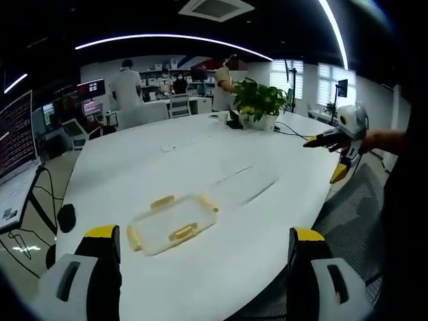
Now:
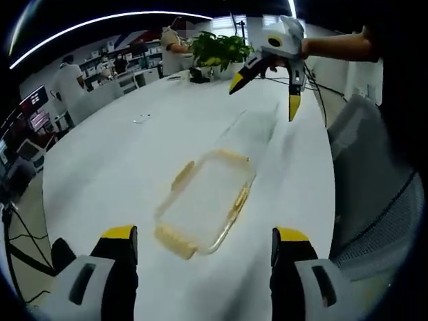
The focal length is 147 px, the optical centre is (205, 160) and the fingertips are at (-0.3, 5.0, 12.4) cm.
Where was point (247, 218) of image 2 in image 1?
[185, 249]
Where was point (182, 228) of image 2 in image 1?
[141, 234]
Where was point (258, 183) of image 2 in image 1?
[212, 230]
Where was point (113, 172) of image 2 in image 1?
[126, 181]
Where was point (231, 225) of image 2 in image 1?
[171, 247]
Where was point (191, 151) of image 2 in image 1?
[183, 188]
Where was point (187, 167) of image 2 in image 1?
[167, 197]
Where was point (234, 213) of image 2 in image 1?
[174, 239]
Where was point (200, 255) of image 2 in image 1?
[143, 253]
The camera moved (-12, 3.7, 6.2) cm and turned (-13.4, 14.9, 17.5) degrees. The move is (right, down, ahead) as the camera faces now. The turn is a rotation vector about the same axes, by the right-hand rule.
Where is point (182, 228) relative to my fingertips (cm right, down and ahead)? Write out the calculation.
Match in image 1: (141, 234)
Lens distortion: too large to triangulate
Depth ~ 19.2 cm
Right of the camera ~ -3.3 cm
Down from the camera ~ 9.7 cm
From the fingertips = (right, down, depth) - fingertips = (-3.3, 9.7, 19.2) - (-0.3, 5.0, 12.4) = (-3.0, 4.7, 6.8) cm
Between the fingers? no
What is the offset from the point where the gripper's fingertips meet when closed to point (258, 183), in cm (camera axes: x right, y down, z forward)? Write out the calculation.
Match in image 1: (212, 230)
Lens distortion: small
With the camera's turn undone = (212, 230) rotated by (13.4, -14.9, -17.5) degrees = (189, 193)
Shift in x = 189 - 258 = -69 px
Pixels from centre = 189 - 205 = -16 px
Depth = (focal length * move right - pixels from centre * move ahead) / shift = (147 * (-12) - (-16) * 6.2) / (-69) = (-1764 - (-99.2)) / (-69) = -1664.8 / (-69) = 24.1 cm
Right of the camera ~ 9.2 cm
Down from the camera ~ 4.0 cm
From the fingertips = (right, down, depth) - fingertips = (9.2, 4.0, 24.1) - (-0.3, 5.0, 12.4) = (9.5, -1.0, 11.7) cm
Between the fingers? no
